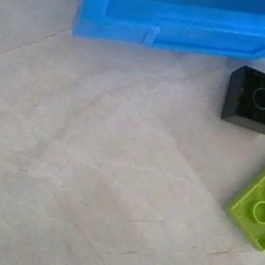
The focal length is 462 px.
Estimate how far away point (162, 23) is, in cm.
23.5
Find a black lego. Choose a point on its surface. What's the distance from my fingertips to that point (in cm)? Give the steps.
Where the fingertips would meet: pixel (147, 241), depth: about 9.3 cm
Black lego: pixel (253, 101), depth: about 27.4 cm
Forward = object depth - fingertip depth = 27.4 - 9.3 = 18.1 cm
Right of the fingertips: about 6.5 cm
Down from the fingertips: about -1.5 cm
Distance = sqrt(forward^2 + right^2 + down^2) = sqrt(18.1^2 + 6.5^2 + (-1.5)^2) = 19.3 cm
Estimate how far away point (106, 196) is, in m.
0.26
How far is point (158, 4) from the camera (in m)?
0.24
